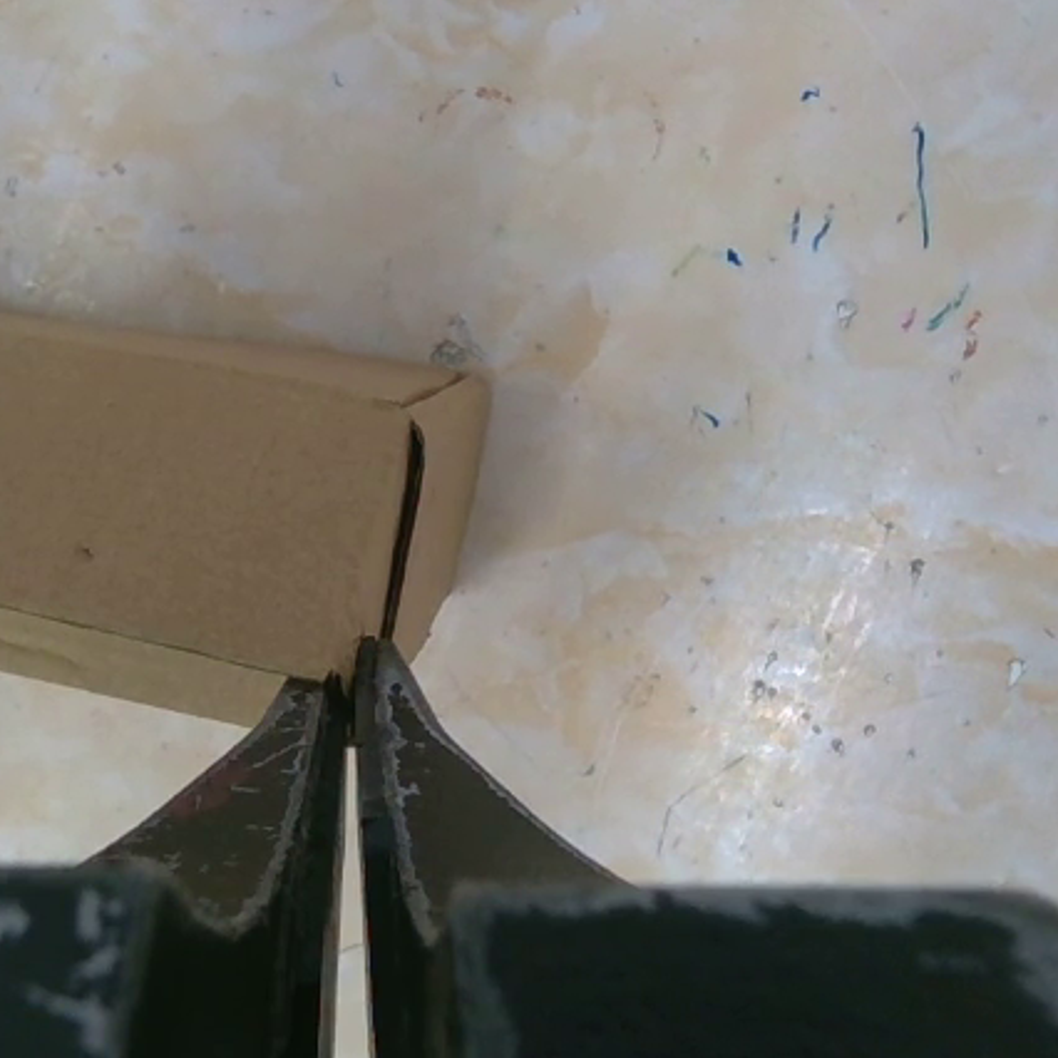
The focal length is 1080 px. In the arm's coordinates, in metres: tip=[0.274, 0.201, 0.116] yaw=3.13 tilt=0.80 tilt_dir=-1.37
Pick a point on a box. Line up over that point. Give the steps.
Box: pixel (100, 507)
Spot straight below the gripper: (452, 566)
Error right in the picture ≈ -0.034 m
Error up in the picture ≈ 0.022 m
Picture right, in the arm's axes = (cos(yaw), sin(yaw)) = (cos(3.13), sin(3.13)) = (-1.000, 0.012)
Picture up, in the arm's axes = (-sin(yaw), cos(yaw)) = (-0.012, -1.000)
Move = error right × picture right + error up × picture up = -0.034 × (-1.000, 0.012) + 0.022 × (-0.012, -1.000) = (0.034, -0.022) m
Target = tip + move = (0.274, 0.201) + (0.034, -0.022) = (0.308, 0.179) m
Distance to move = √(0.034² + (-0.022)²) = 0.040 m
Lined up already (within 0.02 m)? 0.040 ≥ 0.02, so no
